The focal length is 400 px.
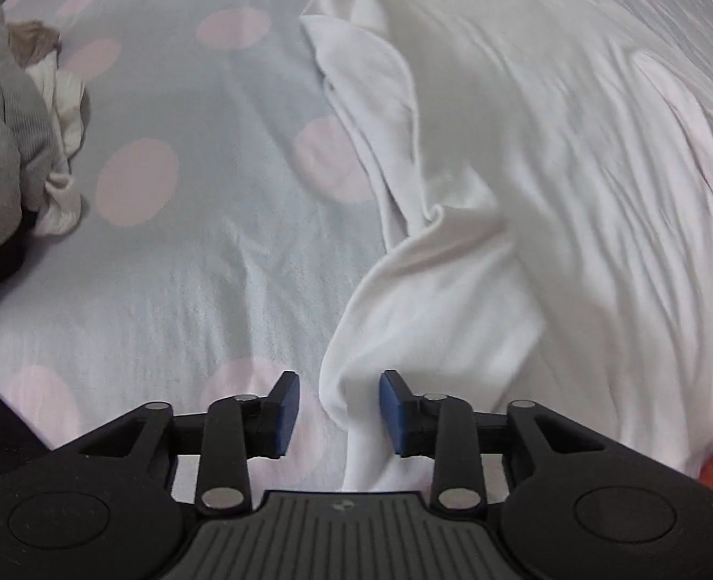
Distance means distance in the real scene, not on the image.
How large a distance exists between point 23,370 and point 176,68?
10.50 inches

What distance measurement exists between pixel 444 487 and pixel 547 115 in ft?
1.03

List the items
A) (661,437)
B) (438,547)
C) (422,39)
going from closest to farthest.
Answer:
(438,547), (661,437), (422,39)

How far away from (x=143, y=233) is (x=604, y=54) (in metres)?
0.48

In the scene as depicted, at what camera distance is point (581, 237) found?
9.77 inches

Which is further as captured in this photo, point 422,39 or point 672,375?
point 422,39

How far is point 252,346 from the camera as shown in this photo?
21.5 cm

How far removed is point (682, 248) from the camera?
10.03 inches

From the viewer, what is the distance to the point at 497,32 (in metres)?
0.32

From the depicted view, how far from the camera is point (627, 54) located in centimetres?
33.9

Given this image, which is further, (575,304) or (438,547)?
(575,304)

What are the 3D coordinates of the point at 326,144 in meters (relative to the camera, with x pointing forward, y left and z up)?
(0.259, 0.020, 0.096)

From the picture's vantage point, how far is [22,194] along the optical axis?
19.7 centimetres

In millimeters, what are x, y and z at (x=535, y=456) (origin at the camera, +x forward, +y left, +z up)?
(72, -36, -34)

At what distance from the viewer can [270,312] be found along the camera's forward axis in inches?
8.70

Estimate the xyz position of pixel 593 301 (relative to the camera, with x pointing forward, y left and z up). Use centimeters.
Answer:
(23.3, -15.5, -0.8)

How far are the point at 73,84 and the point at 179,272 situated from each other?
0.692ft

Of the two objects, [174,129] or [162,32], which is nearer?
[174,129]

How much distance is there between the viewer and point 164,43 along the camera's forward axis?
11.70 inches

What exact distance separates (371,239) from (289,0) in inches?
10.74

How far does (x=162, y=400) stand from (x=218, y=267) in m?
0.08

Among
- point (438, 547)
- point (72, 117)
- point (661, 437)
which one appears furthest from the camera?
point (72, 117)

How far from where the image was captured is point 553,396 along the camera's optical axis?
21.2 centimetres
